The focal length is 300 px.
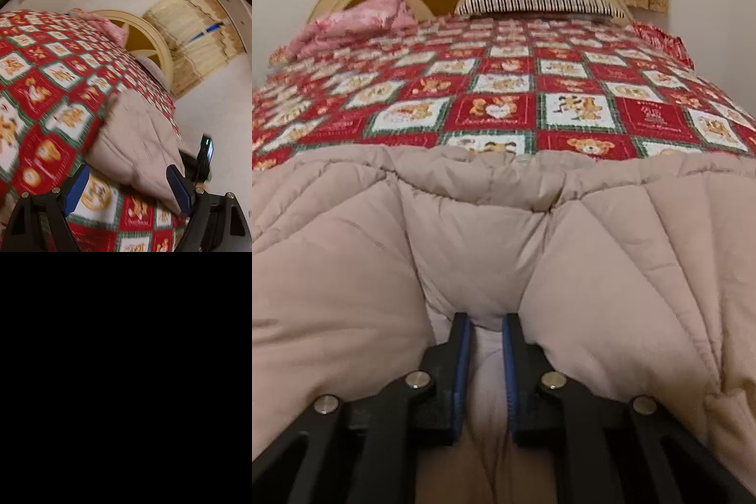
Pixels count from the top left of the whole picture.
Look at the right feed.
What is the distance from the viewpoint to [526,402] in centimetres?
7.0

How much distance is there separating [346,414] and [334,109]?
1.419 ft

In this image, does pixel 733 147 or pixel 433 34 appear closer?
pixel 733 147

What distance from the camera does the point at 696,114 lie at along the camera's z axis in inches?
12.91

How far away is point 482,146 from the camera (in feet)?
0.832

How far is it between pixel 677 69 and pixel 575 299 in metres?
0.702

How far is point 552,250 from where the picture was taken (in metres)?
0.118

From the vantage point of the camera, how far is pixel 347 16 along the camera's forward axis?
2.517 ft

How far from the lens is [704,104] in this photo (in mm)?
363

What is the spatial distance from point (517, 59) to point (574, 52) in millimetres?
156

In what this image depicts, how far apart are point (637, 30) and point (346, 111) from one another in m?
1.325

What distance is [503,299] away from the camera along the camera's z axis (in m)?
0.121

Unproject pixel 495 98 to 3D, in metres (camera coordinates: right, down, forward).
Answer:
(-0.009, -0.184, 0.326)

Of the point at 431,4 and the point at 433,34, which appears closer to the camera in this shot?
the point at 433,34

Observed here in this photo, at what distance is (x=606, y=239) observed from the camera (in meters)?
0.112

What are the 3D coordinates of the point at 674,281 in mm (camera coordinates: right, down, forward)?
(63, 11, 96)

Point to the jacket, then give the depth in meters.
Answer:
(346, 267), 0.111 meters

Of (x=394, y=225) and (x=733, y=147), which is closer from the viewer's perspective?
(x=394, y=225)
